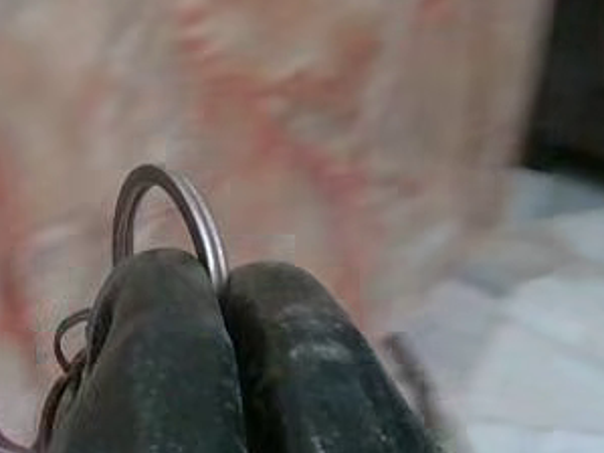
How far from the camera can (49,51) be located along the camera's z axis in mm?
373

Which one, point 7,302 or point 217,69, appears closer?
point 7,302

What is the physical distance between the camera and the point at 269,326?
0.247 ft

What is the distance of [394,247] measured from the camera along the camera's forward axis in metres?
0.835

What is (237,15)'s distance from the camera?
483 mm

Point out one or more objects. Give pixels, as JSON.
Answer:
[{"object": "key ring", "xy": [170, 211]}]

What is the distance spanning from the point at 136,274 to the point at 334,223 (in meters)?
0.616

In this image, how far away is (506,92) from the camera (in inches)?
36.63

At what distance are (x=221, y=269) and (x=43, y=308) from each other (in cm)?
36.0

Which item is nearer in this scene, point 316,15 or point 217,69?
point 217,69

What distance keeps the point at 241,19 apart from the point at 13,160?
0.174 meters

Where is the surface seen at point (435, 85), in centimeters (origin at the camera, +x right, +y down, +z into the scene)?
(11.7, -12.8, 78.5)

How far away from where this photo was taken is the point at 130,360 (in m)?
0.064

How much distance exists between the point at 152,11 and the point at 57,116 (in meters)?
0.078

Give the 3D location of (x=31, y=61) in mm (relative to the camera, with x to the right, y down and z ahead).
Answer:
(-126, -77, 367)

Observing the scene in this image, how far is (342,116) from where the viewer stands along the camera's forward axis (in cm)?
63.4

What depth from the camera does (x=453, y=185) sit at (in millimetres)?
899

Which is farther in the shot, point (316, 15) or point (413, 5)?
point (413, 5)
